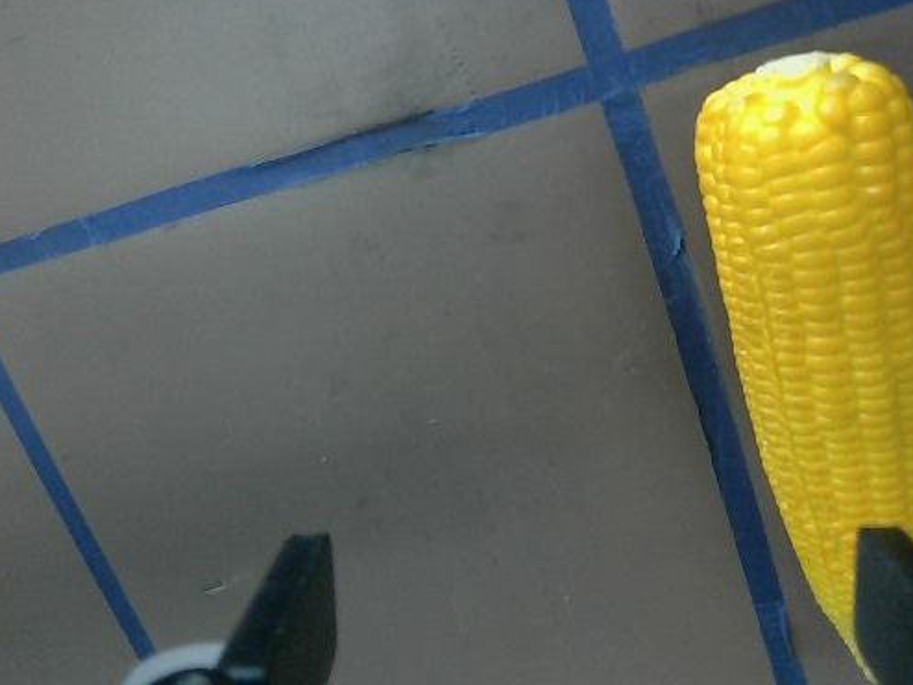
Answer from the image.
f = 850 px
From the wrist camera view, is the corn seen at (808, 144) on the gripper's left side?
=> No.
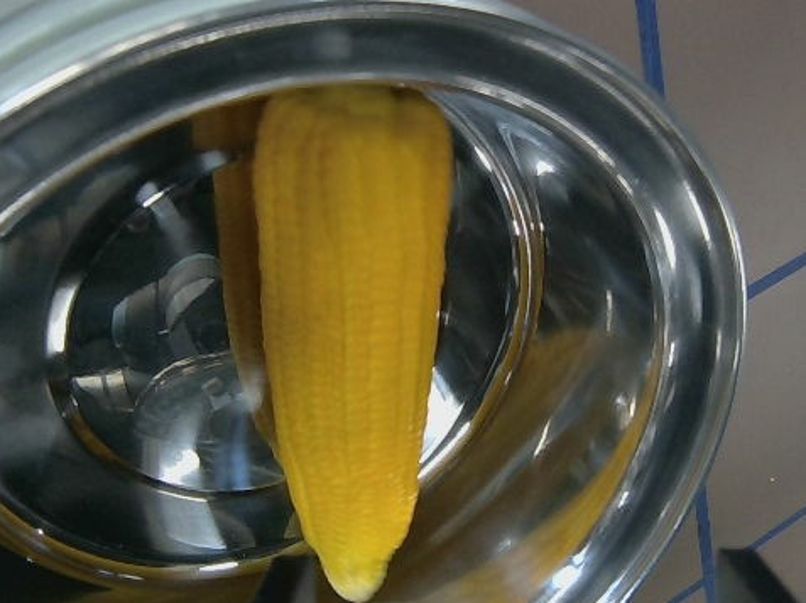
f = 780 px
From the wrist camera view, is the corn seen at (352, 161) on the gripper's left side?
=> Yes.
